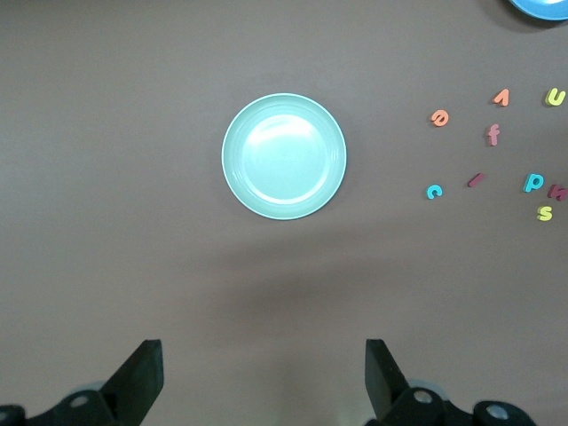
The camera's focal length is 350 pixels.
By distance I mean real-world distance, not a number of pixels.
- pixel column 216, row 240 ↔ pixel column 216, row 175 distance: 4 inches
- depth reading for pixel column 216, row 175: 23 inches
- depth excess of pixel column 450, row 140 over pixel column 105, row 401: 18 inches
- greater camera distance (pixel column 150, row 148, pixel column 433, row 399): pixel column 150, row 148
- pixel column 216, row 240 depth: 23 inches
